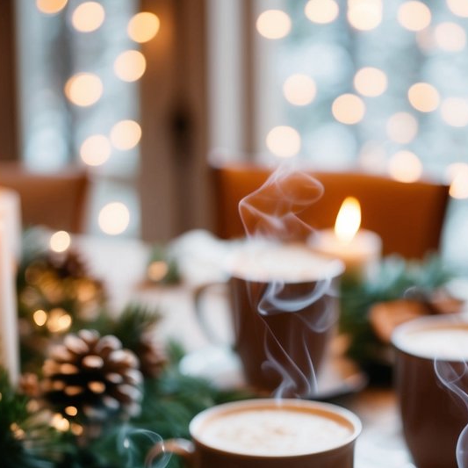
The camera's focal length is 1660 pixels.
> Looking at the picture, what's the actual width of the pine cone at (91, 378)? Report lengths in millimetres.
It measures about 63 mm.
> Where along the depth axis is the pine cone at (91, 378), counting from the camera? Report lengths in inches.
40.9 in, roughly.
